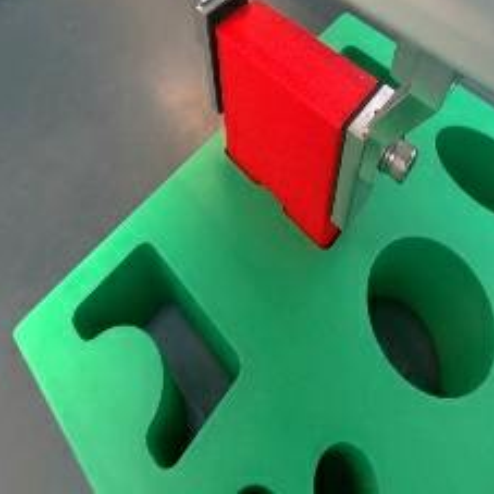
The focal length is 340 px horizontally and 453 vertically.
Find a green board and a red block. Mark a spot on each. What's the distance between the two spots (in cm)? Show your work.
Green board: at (314, 401), depth ≈ 12.0 cm
Red block: at (290, 101), depth ≈ 12.2 cm
Offset in the image plane ≈ 8.1 cm
Depth offset = 12.2 − 12.0 = 0.2 cm
Distance = √(offset in the image plane² + depth offset²) = √(8.1² + 0.2²) = 8.1 cm
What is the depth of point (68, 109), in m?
0.25
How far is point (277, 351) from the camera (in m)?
0.13
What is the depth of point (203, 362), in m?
0.17
